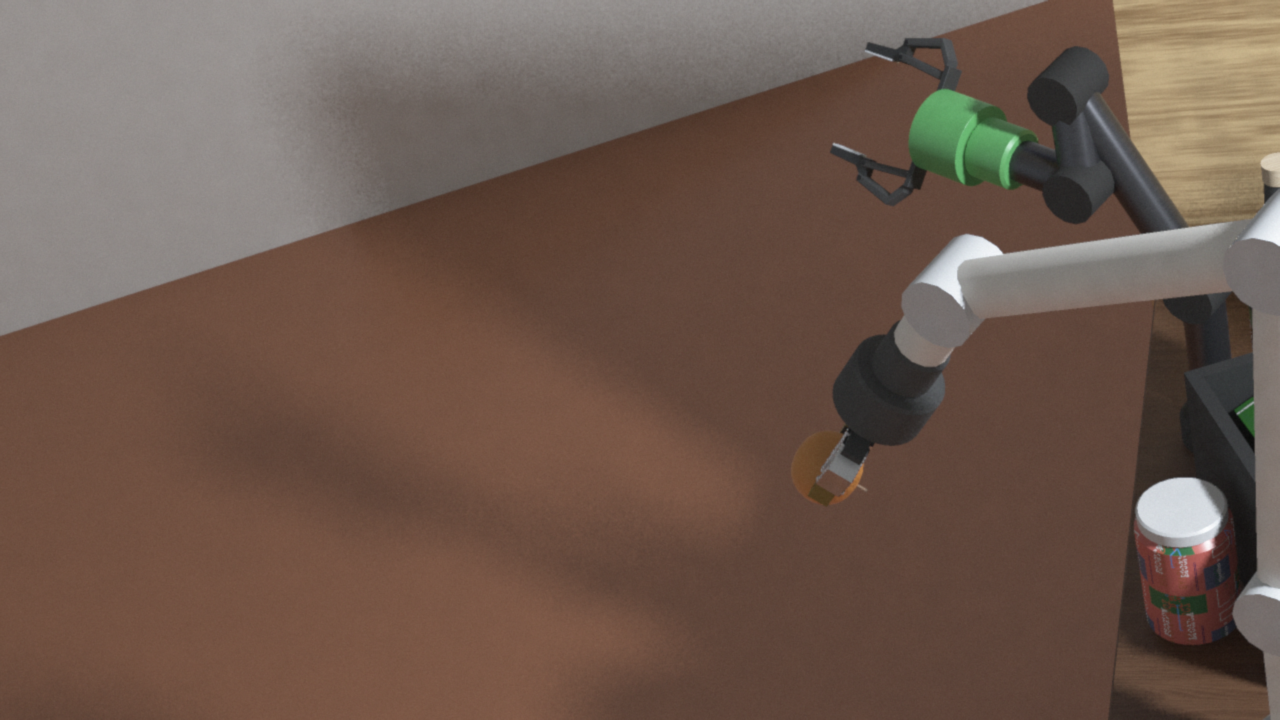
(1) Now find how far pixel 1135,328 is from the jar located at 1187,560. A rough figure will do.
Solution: Around 1.7 m.
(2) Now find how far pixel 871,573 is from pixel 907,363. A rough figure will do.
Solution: Around 1.5 m.
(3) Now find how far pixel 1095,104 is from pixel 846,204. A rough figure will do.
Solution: Around 2.1 m.
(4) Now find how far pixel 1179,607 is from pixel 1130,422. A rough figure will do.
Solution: Around 1.5 m.
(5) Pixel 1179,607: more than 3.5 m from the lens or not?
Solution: no
